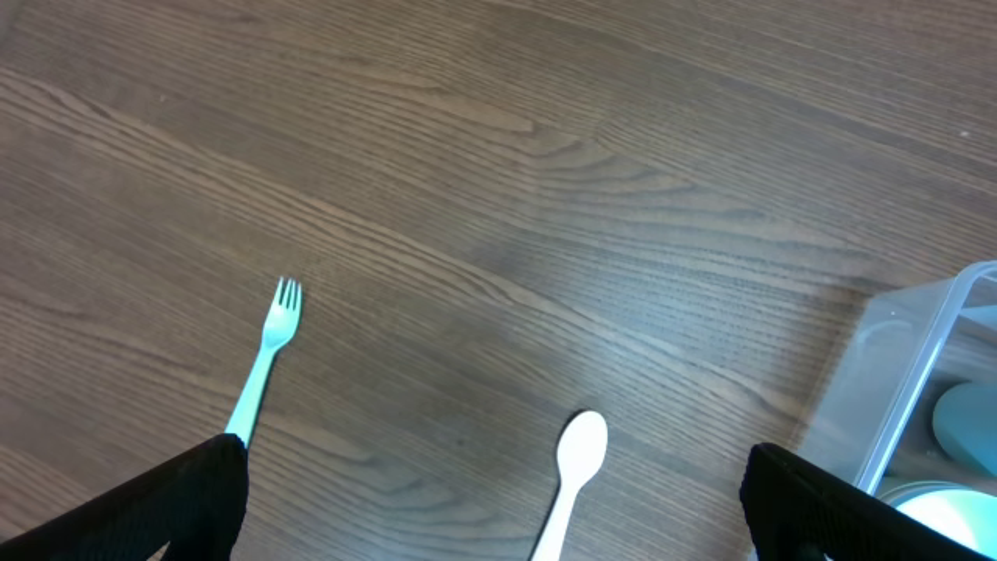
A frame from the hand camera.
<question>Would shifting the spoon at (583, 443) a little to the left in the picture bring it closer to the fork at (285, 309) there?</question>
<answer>yes</answer>
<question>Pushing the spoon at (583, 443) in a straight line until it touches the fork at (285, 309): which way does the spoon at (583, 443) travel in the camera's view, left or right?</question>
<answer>left</answer>
